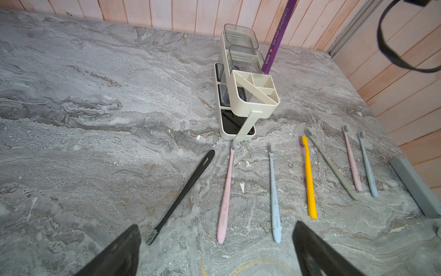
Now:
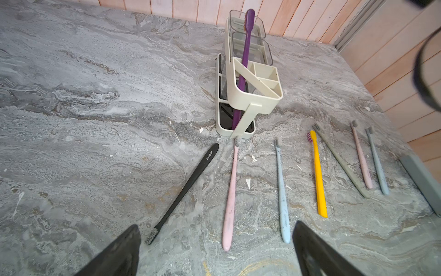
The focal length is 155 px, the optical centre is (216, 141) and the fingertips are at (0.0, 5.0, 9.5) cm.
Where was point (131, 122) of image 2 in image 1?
[133, 131]
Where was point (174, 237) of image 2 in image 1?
[173, 238]
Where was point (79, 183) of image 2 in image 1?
[86, 188]
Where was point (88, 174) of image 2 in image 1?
[94, 180]
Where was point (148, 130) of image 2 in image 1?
[149, 139]
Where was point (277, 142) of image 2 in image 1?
[270, 148]
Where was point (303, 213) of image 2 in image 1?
[294, 215]
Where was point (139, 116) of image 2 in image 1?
[141, 126]
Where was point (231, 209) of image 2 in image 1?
[226, 208]
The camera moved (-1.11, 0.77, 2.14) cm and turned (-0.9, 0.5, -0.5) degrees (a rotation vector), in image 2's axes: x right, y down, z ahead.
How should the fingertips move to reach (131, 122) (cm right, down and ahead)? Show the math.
Same point in image 1: (133, 131)
Lens distortion: small
Corrected for the turn = (133, 131) rotated by (0.9, -0.5, 0.5) degrees = (131, 128)
Parallax in y = 128 − 122 = 6 px, too small to triangulate
Depth by eye ≈ 28.3 cm
Right of the camera ≈ -15.6 cm
Down from the camera ≈ -3.1 cm
Offset = (right, down, depth) − fingertips = (-15.6, -3.1, 28.3) − (0.0, 5.0, 9.5) = (-15.6, -8.1, 18.8) cm
Would closing now pinch that exact spot? no
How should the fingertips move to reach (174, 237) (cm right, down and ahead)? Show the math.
Same point in image 1: (173, 238)
Lens distortion: small
Corrected for the turn = (173, 238) rotated by (0.9, -0.5, 0.5) degrees = (171, 234)
Parallax in x = 171 − 174 = -3 px, too small to triangulate
Depth by eye ≈ 22.1 cm
Right of the camera ≈ -6.0 cm
Down from the camera ≈ 12.9 cm
Offset = (right, down, depth) − fingertips = (-6.0, 12.9, 22.1) − (0.0, 5.0, 9.5) = (-6.0, 7.9, 12.6) cm
Would closing now pinch that exact spot? no
